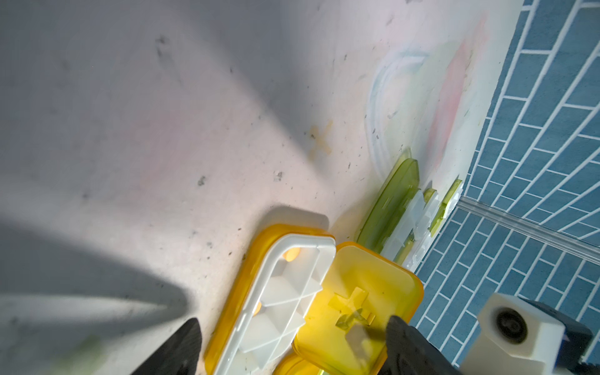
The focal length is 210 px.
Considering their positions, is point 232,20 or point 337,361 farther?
point 337,361

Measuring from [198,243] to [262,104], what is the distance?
0.188 feet

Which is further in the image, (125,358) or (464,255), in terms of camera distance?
(464,255)

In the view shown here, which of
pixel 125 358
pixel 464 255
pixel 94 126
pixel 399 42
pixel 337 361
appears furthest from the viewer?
pixel 464 255

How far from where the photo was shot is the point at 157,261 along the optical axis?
0.252 feet

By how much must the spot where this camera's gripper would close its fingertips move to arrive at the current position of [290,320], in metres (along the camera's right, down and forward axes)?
(-0.002, 0.018, 0.034)

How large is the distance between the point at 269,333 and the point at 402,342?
0.074m

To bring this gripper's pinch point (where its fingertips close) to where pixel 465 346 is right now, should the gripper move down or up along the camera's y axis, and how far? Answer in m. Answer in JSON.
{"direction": "down", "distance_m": 0.386}

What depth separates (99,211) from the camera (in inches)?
2.33

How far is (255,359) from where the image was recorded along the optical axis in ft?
0.441

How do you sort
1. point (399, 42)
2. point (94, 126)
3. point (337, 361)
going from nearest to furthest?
point (94, 126)
point (399, 42)
point (337, 361)

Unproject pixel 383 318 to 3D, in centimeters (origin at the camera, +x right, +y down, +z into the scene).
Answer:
(6.3, 7.7, 14.7)

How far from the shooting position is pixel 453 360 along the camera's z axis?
0.676 metres

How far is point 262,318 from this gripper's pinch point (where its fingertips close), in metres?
0.039

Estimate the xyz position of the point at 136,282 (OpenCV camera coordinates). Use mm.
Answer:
(-56, 27, 75)

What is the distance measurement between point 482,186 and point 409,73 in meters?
0.755

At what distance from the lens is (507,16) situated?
0.243 meters

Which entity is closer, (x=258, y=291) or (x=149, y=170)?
(x=149, y=170)

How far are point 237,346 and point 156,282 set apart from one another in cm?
5.5

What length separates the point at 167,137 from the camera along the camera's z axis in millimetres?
63

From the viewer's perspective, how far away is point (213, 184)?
3.13 inches

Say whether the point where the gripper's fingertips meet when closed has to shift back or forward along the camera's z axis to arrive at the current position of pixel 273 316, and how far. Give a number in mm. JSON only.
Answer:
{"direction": "forward", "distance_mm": 32}

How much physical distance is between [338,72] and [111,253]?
11.1cm

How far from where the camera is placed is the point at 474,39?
0.201 metres

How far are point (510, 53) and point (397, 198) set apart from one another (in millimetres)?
360

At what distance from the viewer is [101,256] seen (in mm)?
64

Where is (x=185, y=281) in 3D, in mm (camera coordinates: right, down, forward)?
(-46, 32, 89)
